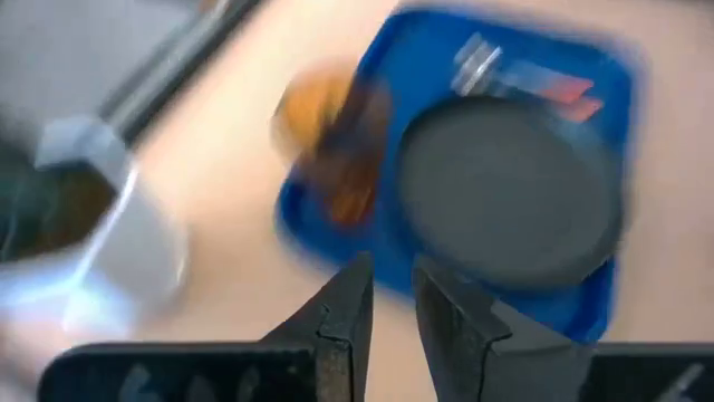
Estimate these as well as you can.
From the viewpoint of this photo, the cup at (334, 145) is 32.7 cm away.
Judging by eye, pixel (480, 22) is 52.4 cm from the camera.
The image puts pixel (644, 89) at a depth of 45.6 cm.
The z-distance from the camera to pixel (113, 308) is 34.1 cm.
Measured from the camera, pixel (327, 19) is 57.0 cm away.
